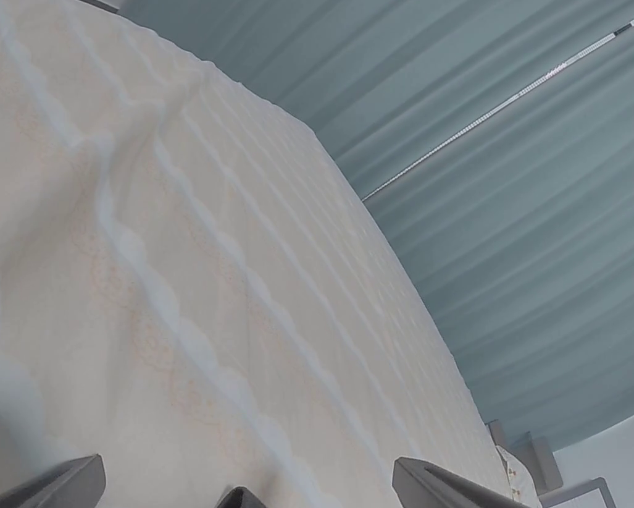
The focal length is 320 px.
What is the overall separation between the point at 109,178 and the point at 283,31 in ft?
4.85

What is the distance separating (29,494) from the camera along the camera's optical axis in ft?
0.13

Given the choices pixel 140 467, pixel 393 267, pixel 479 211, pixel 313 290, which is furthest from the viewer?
pixel 479 211

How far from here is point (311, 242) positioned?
35.6cm

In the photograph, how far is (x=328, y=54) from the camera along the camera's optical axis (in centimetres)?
127.0

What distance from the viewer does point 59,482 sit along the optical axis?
0.05 meters

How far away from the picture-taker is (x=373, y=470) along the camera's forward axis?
201 millimetres

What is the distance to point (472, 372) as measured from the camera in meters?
1.39

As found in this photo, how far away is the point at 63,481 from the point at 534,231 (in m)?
1.51

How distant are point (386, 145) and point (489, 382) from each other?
3.766ft

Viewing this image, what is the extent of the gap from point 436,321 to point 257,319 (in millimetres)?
1329

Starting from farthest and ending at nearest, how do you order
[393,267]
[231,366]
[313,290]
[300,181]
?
1. [393,267]
2. [300,181]
3. [313,290]
4. [231,366]

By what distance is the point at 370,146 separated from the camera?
4.257 feet

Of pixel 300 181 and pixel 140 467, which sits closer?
pixel 140 467

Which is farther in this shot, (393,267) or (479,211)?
(479,211)

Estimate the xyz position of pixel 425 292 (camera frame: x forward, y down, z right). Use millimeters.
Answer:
(1347, 149, 459)

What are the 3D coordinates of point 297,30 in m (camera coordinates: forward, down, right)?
(1.275, -0.965, -0.044)

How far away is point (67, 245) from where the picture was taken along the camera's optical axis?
0.328ft

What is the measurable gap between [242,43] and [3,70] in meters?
1.51

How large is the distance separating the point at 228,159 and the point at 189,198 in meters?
0.11

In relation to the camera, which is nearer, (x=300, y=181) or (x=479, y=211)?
(x=300, y=181)

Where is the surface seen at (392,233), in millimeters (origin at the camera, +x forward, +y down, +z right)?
(1334, -84, 309)

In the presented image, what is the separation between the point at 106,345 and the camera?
9.3 cm
